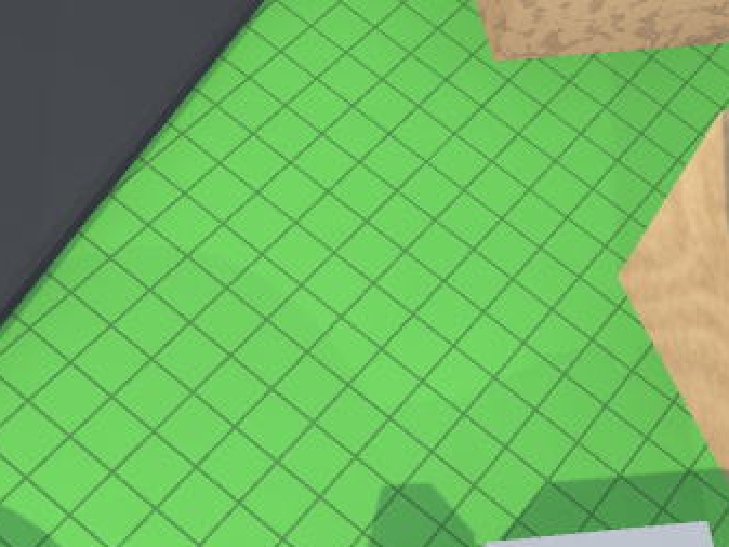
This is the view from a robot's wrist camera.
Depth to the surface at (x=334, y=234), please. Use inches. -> about 10.5 inches
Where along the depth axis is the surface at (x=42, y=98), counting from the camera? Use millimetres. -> about 262 millimetres
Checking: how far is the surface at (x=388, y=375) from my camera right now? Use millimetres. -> about 253 millimetres
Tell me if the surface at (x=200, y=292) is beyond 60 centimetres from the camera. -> no
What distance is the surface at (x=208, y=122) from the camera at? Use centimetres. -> about 27.5 centimetres
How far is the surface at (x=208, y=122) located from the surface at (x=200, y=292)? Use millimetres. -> about 39 millimetres
